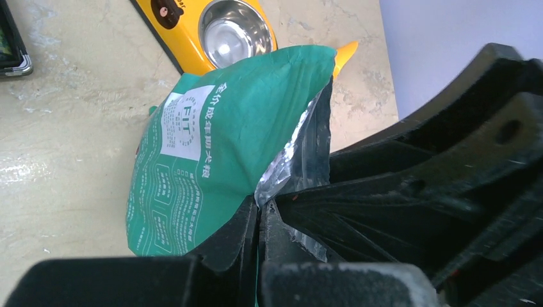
1. Compare the surface at (251, 29) with the surface at (299, 153): which one is closer to the camera?
surface at (299, 153)
2. Farther one, the surface at (374, 235) or the surface at (98, 244)?
surface at (98, 244)
3. Is it the surface at (437, 172) or the surface at (492, 25) that's farther from the camera?
surface at (492, 25)
4. What depth does the camera see the surface at (459, 61) at? Measure in millimetres.
651
5. Give the 3D distance separating the surface at (459, 61) and the surface at (251, 29). Measure in millimetres.
506
6. Could you work out the distance between the surface at (492, 25) and the surface at (299, 153)? Measure in millimetres.
698
